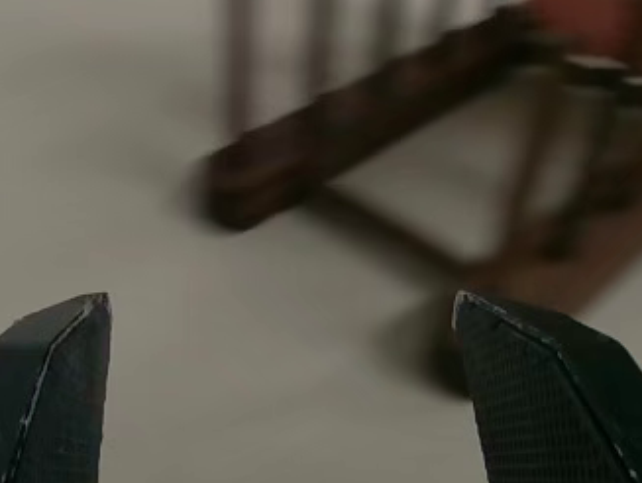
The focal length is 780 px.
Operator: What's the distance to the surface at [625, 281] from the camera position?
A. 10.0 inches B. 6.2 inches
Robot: A
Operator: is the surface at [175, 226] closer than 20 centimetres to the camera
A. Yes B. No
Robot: B
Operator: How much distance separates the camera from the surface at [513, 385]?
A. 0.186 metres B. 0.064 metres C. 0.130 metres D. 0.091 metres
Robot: D
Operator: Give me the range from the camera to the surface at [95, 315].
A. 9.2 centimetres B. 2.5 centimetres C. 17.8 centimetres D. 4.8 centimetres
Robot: A
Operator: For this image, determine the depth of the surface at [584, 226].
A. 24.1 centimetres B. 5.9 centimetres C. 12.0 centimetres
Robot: A
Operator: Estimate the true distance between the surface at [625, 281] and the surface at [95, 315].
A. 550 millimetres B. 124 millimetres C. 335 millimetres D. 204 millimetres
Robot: D
